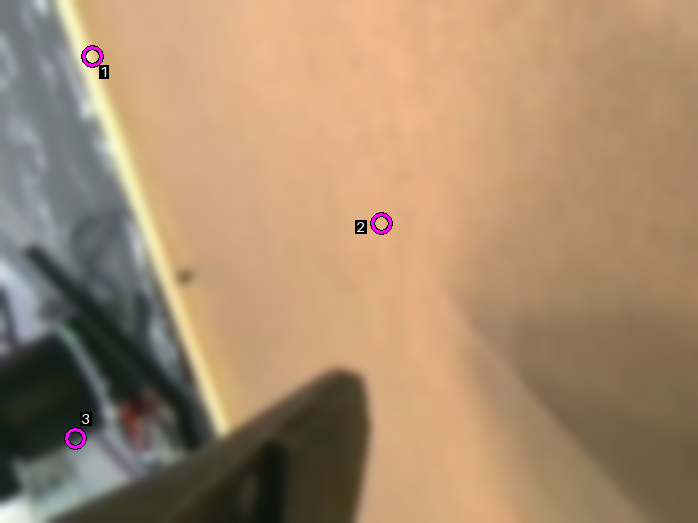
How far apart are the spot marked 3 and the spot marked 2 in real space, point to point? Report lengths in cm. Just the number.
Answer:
42.8
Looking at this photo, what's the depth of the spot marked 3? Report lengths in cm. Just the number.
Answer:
60.7
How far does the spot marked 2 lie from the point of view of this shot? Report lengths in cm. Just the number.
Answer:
21.9
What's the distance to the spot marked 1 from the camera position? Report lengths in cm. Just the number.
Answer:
38.9
